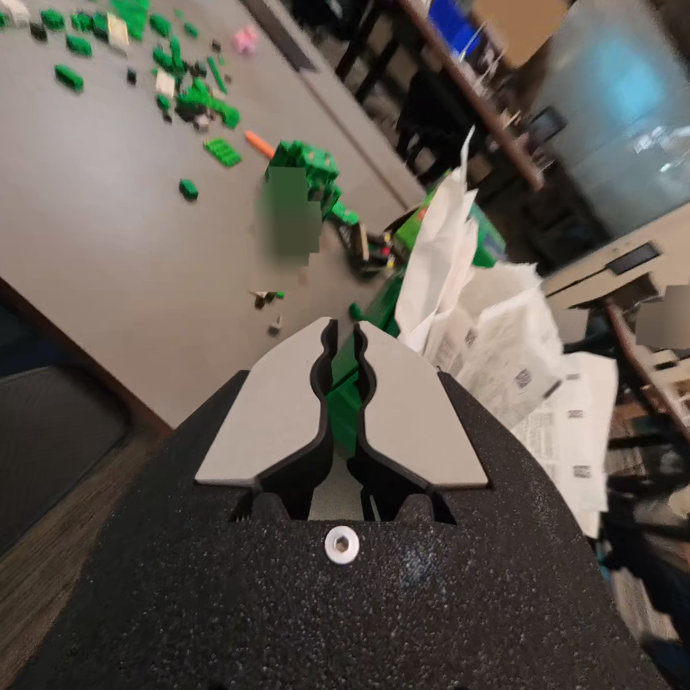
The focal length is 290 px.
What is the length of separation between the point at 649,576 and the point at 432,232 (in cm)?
210.1

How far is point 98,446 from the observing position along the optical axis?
0.616 ft

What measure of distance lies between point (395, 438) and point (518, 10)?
1915 mm

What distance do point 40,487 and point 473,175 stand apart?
13.695ft

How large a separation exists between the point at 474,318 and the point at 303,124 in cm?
48.2

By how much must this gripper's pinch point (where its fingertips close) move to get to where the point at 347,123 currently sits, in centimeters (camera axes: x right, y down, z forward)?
(0.5, -45.6, 46.4)

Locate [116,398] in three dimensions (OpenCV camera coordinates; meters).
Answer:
(-0.161, 0.037, 0.204)

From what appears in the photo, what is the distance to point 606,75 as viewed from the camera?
8.506 ft

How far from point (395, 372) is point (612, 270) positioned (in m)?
3.353

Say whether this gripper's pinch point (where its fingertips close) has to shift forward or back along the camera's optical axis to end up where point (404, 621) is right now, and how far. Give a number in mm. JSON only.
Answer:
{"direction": "back", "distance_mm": 102}

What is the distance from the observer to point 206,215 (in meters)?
0.291

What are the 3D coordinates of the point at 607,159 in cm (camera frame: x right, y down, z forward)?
(261.5, -185.5, 288.7)

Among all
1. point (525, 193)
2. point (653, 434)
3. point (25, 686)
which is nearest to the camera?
point (25, 686)

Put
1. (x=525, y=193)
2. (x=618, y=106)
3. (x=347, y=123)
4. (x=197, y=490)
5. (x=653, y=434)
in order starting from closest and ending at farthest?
(x=197, y=490) < (x=347, y=123) < (x=653, y=434) < (x=618, y=106) < (x=525, y=193)

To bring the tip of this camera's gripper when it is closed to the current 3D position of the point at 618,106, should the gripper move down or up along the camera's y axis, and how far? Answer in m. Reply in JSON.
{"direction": "up", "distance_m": 2.181}

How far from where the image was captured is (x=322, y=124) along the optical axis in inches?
20.86

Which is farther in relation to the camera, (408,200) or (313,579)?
(408,200)

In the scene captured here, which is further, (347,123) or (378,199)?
(347,123)

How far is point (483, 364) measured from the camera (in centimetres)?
19.8

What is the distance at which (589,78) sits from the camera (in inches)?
103.98

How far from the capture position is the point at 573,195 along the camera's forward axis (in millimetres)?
3153

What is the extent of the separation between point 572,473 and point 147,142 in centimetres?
47.9

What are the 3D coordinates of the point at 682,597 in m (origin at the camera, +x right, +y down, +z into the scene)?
(1.429, 1.068, 1.225)

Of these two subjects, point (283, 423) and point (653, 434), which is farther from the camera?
point (653, 434)

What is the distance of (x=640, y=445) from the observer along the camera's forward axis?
234.5 cm

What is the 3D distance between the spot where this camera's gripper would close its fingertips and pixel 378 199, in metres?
0.485

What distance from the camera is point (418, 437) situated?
0.073 metres
